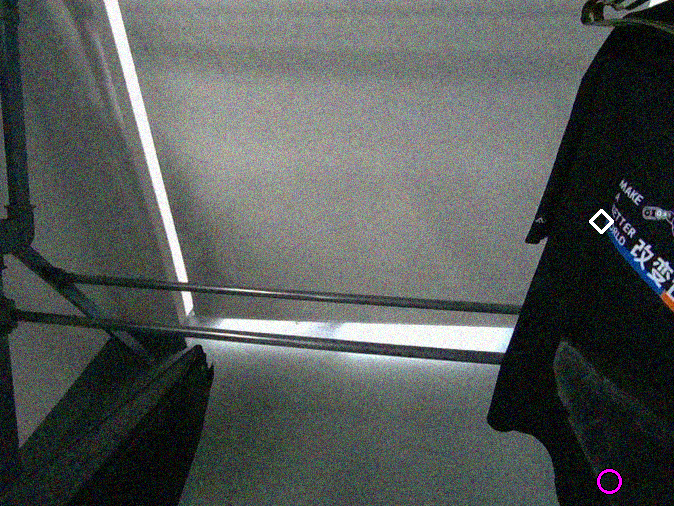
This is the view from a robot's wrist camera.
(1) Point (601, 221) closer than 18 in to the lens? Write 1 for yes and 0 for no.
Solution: 0
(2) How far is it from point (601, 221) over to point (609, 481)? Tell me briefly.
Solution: The distance from point (601, 221) to point (609, 481) is 24.6 in.
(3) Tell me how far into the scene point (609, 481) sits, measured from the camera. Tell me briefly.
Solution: The picture puts point (609, 481) at a depth of 3.2 in.
